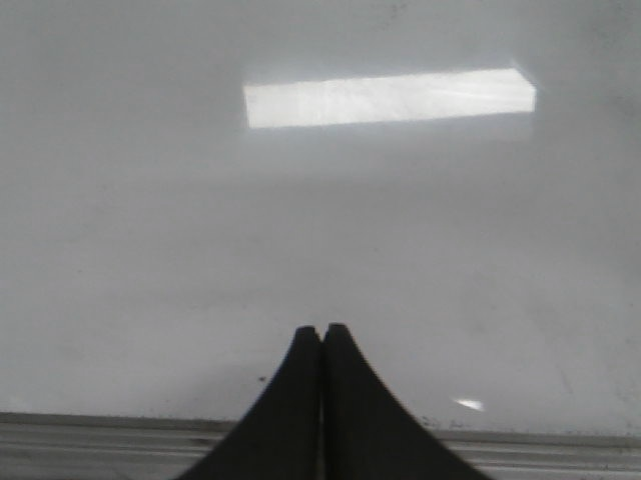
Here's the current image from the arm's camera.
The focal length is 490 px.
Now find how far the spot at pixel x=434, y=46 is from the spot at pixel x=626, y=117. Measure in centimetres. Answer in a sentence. distance from the spot at pixel x=626, y=117 to the spot at pixel x=434, y=46 is roughly 7.4 cm
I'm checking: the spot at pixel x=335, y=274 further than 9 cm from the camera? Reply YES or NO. YES
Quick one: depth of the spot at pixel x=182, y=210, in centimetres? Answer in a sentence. The depth of the spot at pixel x=182, y=210 is 18.2 cm.
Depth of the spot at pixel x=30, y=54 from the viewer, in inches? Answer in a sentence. The spot at pixel x=30, y=54 is at a depth of 7.0 in.
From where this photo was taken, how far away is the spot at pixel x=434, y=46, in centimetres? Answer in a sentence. In this image, the depth of the spot at pixel x=434, y=46 is roughly 17.8 cm.
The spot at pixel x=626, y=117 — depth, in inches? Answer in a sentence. In camera coordinates, the spot at pixel x=626, y=117 has a depth of 7.0 in.
